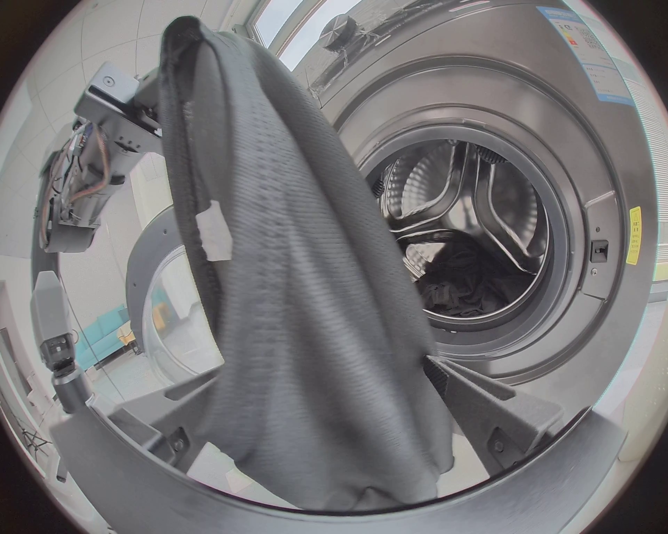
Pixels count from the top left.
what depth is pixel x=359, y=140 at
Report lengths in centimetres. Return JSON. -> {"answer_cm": 20.9}
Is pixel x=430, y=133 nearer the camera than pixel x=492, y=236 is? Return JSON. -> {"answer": true}
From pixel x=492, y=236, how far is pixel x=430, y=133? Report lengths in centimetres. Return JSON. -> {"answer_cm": 34.4}
